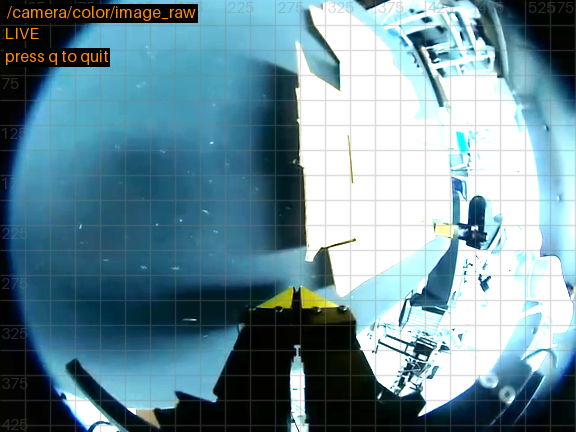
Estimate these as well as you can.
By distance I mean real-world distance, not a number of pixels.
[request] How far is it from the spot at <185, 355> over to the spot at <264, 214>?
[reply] About 101 mm.
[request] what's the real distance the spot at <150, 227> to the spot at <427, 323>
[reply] About 2063 mm.
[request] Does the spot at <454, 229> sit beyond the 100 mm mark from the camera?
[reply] Yep.
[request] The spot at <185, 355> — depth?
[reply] About 77 mm.
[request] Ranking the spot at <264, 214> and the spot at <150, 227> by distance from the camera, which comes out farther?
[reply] The spot at <264, 214>.
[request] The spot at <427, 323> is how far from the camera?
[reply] About 1309 mm.
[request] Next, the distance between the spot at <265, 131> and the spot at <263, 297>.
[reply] About 102 mm.
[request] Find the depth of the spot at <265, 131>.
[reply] About 105 mm.
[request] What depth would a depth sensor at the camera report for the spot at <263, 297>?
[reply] About 109 mm.
